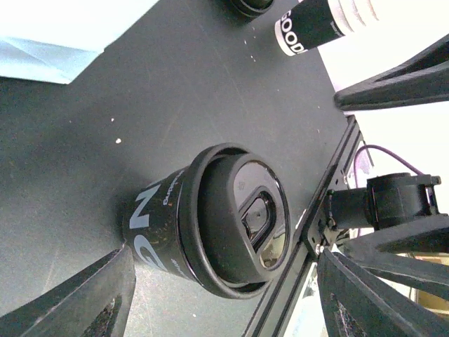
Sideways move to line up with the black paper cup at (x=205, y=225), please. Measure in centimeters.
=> Left 1 cm.
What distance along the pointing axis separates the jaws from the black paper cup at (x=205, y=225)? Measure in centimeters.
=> 4 cm.
